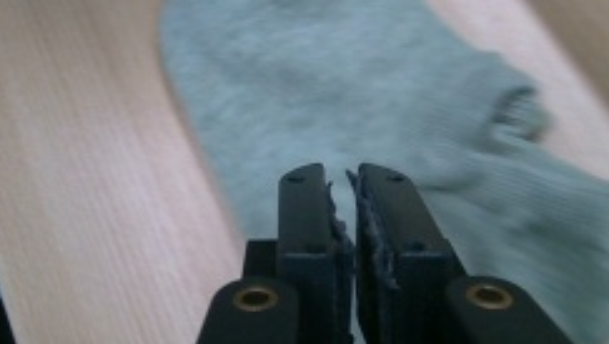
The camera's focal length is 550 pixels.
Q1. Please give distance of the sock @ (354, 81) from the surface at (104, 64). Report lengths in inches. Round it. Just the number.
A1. 3

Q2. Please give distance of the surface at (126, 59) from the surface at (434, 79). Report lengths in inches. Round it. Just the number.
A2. 4

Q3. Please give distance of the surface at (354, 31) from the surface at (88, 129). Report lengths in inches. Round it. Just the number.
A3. 3

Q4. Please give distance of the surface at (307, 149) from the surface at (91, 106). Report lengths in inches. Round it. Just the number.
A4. 3

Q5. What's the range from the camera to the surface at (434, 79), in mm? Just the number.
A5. 144

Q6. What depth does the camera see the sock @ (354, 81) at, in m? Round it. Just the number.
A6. 0.15

